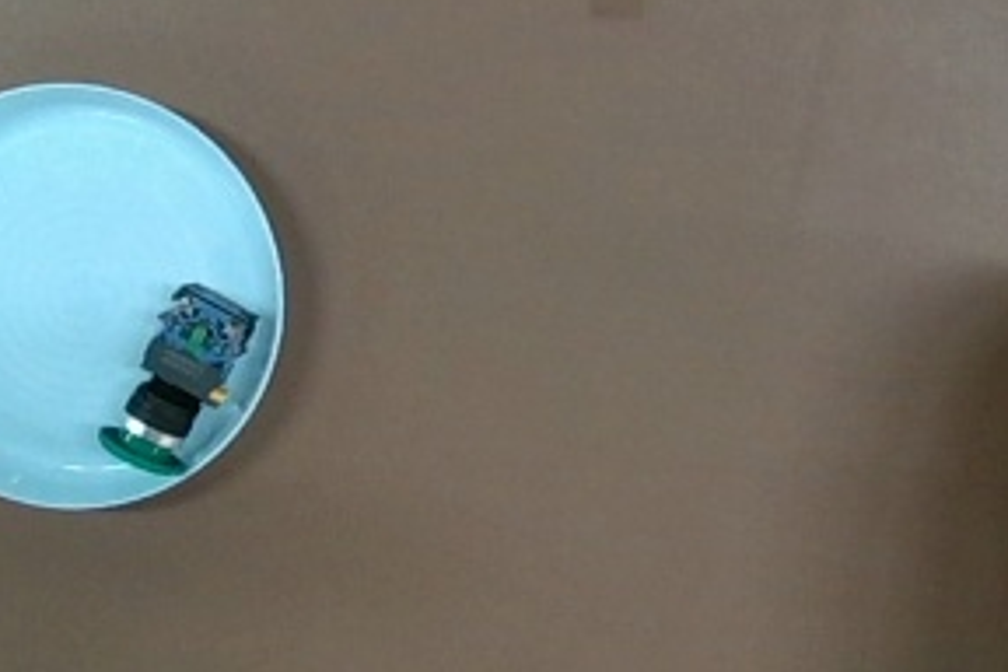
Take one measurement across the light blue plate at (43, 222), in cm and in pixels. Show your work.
Physical span ≈ 18.5 cm
Edges: (68, 85), (68, 509)
Span in the image = 509 − 85 = 424 px
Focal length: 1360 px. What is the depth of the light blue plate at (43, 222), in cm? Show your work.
Depth = focal length × physical span ÷ span in the image = 1360 × 18.5 ÷ 424 = 59.3 cm
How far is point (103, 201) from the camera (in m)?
0.597
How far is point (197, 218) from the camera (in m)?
0.597
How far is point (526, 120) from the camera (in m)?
0.600
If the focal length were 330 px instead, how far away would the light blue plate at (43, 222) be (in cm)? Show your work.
Depth = focal length × physical span ÷ span in the image = 330 × 18.5 ÷ 424 = 14.4 cm
